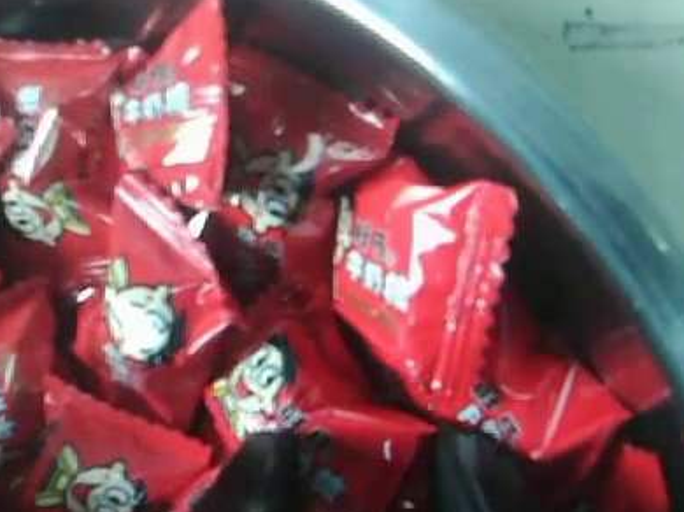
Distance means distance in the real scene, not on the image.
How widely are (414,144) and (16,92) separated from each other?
0.213 ft

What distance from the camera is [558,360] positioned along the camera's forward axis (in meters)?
0.116

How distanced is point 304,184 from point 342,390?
29mm

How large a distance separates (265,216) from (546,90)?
4.5 centimetres

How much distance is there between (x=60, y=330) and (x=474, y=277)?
2.92 inches

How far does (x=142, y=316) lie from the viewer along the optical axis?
0.420 feet

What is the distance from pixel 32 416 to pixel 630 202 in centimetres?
9.8

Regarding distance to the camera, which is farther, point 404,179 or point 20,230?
point 20,230

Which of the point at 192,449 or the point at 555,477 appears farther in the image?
the point at 192,449

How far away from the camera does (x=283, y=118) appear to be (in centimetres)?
12.2

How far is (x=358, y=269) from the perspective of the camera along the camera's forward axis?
120 millimetres

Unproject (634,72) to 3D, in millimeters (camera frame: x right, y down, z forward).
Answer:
(43, -27, 127)

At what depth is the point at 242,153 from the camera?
122 mm

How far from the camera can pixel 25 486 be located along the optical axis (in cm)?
13.5

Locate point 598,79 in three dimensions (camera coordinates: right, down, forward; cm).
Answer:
(3.8, -2.6, 12.9)

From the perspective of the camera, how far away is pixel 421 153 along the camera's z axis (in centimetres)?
12.0

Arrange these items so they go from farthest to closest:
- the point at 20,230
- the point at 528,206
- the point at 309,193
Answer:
the point at 20,230 > the point at 309,193 > the point at 528,206

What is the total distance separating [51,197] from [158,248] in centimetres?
2.6

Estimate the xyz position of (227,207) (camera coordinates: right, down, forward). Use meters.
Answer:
(-0.016, -0.007, 0.123)

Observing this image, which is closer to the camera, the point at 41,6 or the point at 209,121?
the point at 209,121

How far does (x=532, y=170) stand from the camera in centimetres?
9.6

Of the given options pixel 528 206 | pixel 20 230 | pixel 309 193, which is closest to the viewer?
pixel 528 206

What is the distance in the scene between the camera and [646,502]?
0.108 meters
